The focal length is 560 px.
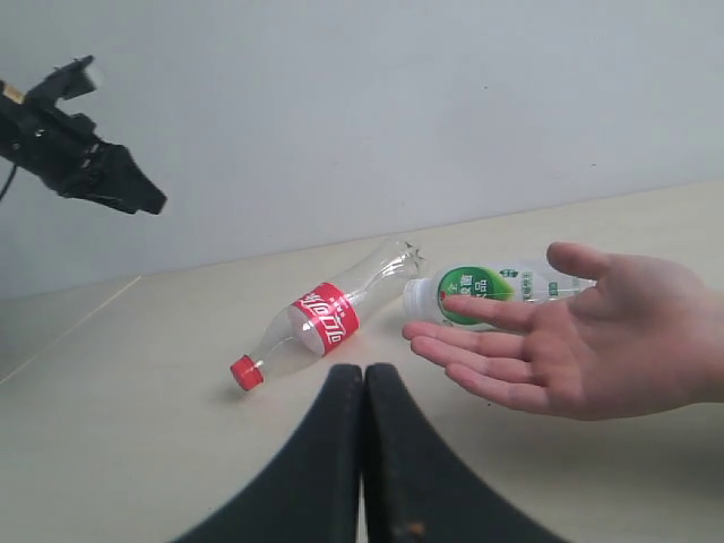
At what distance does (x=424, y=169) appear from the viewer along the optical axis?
0.741 metres

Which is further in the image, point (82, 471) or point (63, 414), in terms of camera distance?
point (63, 414)

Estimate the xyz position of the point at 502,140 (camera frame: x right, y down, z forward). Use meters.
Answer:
(0.174, -0.134, 0.683)

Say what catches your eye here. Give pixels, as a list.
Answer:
- white green-labelled bottle (481, 289)

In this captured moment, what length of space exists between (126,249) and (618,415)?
946mm

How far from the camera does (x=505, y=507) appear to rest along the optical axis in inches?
2.70

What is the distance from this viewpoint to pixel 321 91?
732 mm

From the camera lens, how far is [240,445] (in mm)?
507

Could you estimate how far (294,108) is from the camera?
0.758 meters

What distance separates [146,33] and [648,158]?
0.663 m

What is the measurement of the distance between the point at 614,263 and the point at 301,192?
0.590 m

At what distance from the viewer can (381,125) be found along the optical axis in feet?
2.390

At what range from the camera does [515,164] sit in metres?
0.693

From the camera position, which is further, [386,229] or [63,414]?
[386,229]

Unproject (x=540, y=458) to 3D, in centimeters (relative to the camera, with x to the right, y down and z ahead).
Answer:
(12.0, 13.9, 37.5)

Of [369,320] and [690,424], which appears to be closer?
[690,424]

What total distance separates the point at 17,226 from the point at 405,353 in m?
0.924

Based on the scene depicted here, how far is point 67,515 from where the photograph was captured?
509 millimetres
